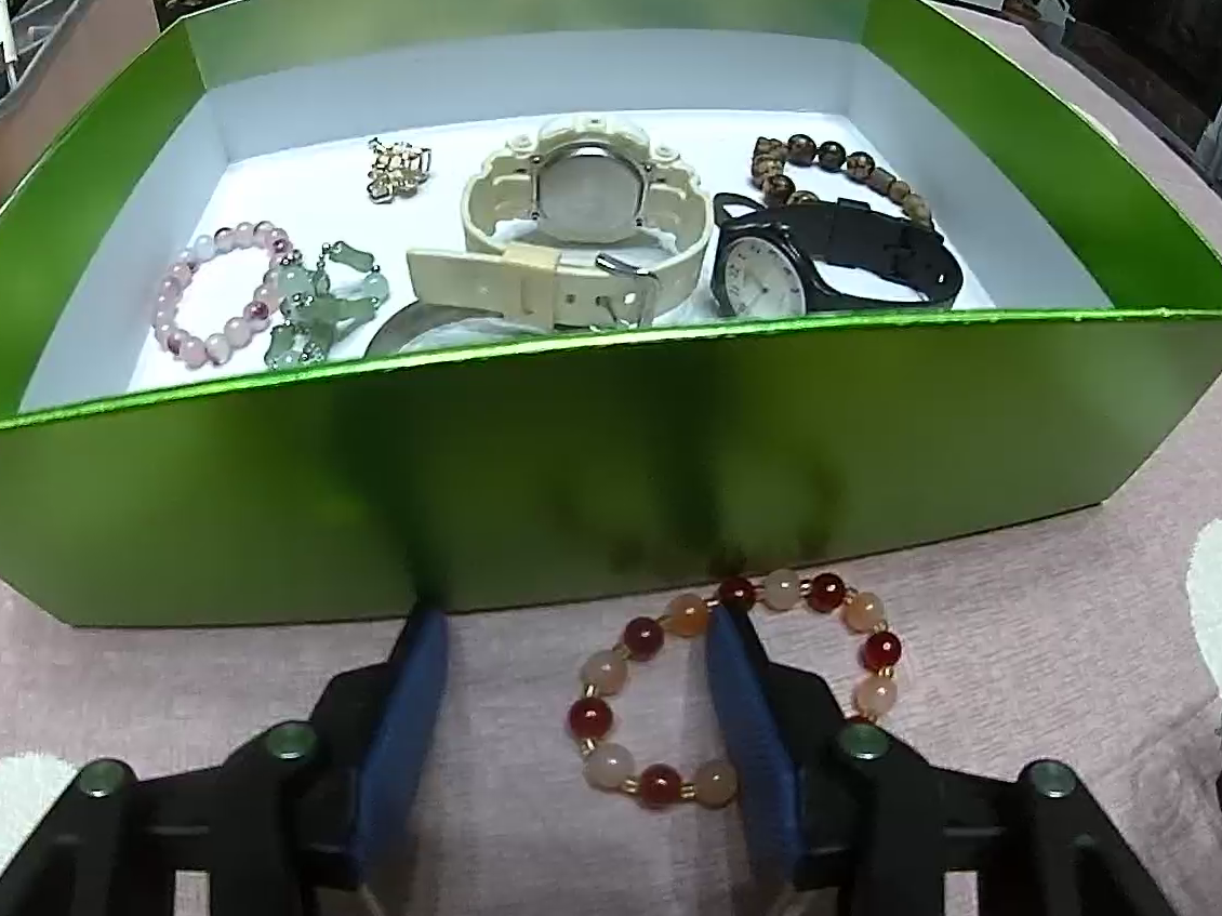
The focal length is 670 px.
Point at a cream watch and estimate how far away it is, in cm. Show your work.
Position in the image: (588, 182)
Endpoints: (464, 224), (711, 219)
Size in pixels = sqrt((711 - 464)**2 + (224 - 219)**2) = 247 px
True size ~ 6.4 cm
Depth = focal length * true size / size in pixels = 670 * 6.4 / 247 = 17.4 cm
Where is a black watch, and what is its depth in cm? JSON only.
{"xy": [769, 250], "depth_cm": 14.9}
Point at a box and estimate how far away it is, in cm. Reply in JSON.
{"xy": [127, 489], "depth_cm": 8.0}
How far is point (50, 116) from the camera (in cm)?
22.8
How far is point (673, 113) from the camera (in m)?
0.243
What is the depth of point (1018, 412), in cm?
9.3
